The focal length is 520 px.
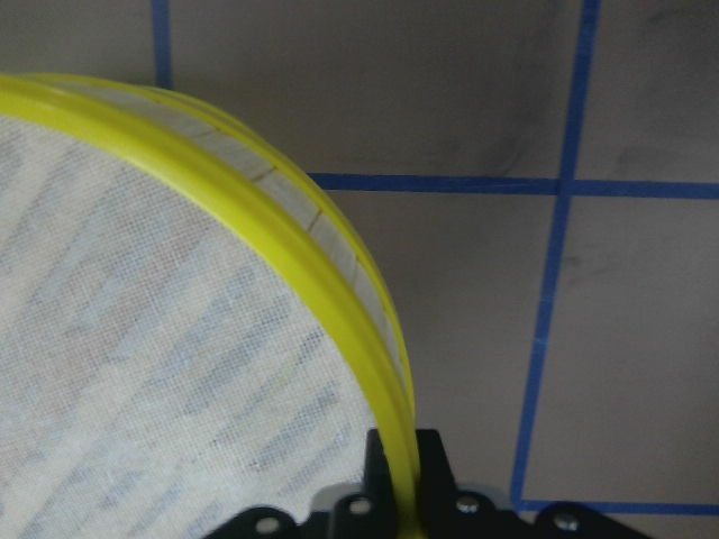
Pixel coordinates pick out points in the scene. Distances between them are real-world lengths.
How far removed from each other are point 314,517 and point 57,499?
12.9cm

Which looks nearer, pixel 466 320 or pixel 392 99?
pixel 392 99

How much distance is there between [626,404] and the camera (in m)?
0.364

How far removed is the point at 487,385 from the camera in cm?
36.2

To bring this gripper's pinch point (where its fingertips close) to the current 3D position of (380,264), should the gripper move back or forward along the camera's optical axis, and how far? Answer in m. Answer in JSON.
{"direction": "forward", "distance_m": 0.176}

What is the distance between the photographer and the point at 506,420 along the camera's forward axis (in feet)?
1.213

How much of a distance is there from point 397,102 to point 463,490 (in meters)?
0.238

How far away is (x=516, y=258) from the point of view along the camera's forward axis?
334 mm

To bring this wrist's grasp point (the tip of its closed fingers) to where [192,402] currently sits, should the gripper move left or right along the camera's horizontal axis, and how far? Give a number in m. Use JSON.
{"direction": "left", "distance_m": 0.069}

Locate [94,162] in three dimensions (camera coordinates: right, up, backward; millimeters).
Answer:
(-72, 28, -137)

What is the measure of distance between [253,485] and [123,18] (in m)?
0.266

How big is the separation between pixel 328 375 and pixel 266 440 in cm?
3.6

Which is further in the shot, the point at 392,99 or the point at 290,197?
the point at 392,99

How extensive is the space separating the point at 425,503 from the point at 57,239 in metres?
0.127

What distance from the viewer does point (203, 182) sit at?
4.10 inches

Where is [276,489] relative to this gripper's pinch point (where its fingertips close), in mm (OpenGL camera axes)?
(-41, -15, -16)

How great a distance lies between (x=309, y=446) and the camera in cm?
16.7

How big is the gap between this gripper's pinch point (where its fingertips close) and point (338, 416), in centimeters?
2.4

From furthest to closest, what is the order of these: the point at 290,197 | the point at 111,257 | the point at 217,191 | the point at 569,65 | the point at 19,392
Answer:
the point at 569,65
the point at 19,392
the point at 111,257
the point at 290,197
the point at 217,191

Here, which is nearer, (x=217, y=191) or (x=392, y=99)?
(x=217, y=191)

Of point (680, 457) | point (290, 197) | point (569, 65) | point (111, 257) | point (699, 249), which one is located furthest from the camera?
point (680, 457)

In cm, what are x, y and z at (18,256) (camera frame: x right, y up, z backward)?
(-10.5, 0.3, -15.6)

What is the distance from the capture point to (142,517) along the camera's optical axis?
191mm

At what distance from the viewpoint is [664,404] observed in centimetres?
36.4

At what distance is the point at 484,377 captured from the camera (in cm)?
36.0

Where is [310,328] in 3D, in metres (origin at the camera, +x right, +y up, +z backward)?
(-0.016, -0.018, -0.153)

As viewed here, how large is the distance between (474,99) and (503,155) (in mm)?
38
